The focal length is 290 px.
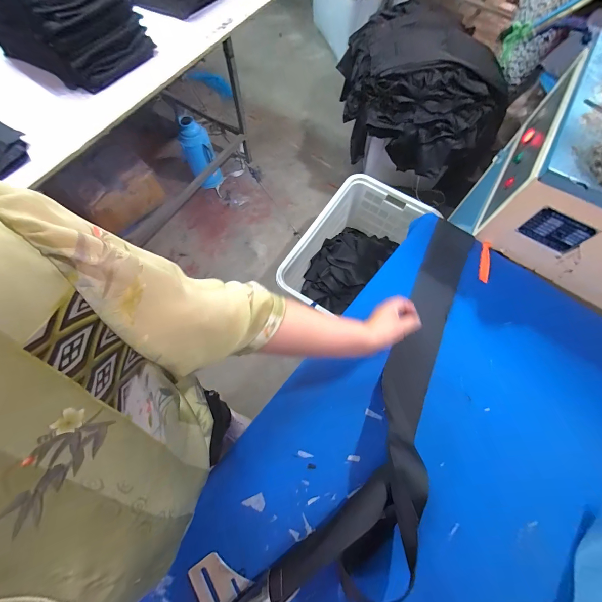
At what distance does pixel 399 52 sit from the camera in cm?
118.0

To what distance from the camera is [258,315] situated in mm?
386

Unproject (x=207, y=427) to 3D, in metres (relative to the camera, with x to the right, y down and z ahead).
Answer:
(-0.135, 0.184, 0.416)

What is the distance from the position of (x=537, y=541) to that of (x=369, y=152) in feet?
5.138

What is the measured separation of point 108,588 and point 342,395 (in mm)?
421

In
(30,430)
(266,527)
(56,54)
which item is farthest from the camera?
(56,54)

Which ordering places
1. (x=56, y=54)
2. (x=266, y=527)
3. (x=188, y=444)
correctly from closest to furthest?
(x=188, y=444), (x=266, y=527), (x=56, y=54)

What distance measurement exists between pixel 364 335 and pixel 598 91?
68.6 cm

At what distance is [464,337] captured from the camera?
2.069 feet

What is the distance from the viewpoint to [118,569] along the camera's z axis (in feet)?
0.726

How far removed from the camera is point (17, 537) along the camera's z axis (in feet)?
0.555

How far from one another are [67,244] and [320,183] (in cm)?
168.4

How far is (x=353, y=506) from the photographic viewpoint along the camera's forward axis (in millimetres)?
453

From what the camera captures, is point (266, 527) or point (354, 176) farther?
point (354, 176)

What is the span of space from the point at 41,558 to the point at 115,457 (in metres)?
0.068

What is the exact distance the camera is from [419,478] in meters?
0.469

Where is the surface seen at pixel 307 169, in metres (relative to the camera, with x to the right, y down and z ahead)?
(0.043, -0.826, 1.804)

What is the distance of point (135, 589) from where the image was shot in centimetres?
25.1

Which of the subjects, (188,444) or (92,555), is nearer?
(92,555)

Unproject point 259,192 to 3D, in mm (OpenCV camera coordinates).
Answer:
(-254, -669, 1767)

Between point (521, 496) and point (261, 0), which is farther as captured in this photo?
point (261, 0)

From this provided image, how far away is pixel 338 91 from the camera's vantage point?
1.944 m

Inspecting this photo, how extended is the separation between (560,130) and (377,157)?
107.6cm
